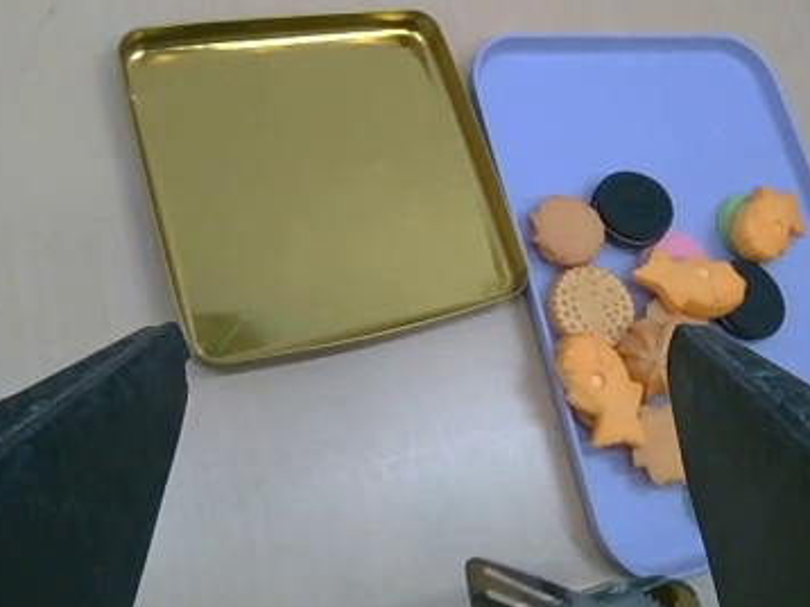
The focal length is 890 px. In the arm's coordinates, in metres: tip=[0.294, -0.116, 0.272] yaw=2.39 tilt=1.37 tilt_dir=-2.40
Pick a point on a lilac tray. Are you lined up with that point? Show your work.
Lilac tray: at (578, 107)
Going straight down, the gripper lands at: (234, 547)
Error right in the image ≈ 0.172 m
Error up in the image ≈ 0.254 m
Image right, in the arm's axes = (cos(yaw), sin(yaw)) = (cos(2.39), sin(2.39)) = (-0.731, 0.683)
Image up, in the arm's axes = (-sin(yaw), cos(yaw)) = (-0.683, -0.731)
Move = error right × image right + error up × image up = 0.172 × (-0.731, 0.683) + 0.254 × (-0.683, -0.731) = (-0.299, -0.068) m
Goal = tip + move = (0.294, -0.116) + (-0.299, -0.068) = (-0.005, -0.184) m
Length of the move = √((-0.299)² + (-0.068)²) = 0.307 m
Lined up (within 0.02 m)? 0.307 ≥ 0.02, so no
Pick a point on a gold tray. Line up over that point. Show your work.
Gold tray: at (331, 209)
Going straight down, the gripper lands at: (234, 547)
Error right in the image ≈ 0.030 m
Error up in the image ≈ 0.161 m
Image right, in the arm's axes = (cos(yaw), sin(yaw)) = (cos(2.39), sin(2.39)) = (-0.731, 0.683)
Image up, in the arm's axes = (-sin(yaw), cos(yaw)) = (-0.683, -0.731)
Move = error right × image right + error up × image up = 0.030 × (-0.731, 0.683) + 0.161 × (-0.683, -0.731) = (-0.132, -0.097) m
Goal = tip + move = (0.294, -0.116) + (-0.132, -0.097) = (0.162, -0.213) m
Length of the move = √((-0.132)² + (-0.097)²) = 0.164 m
Lined up before the move (within 0.02 m)? 0.164 ≥ 0.02, so no
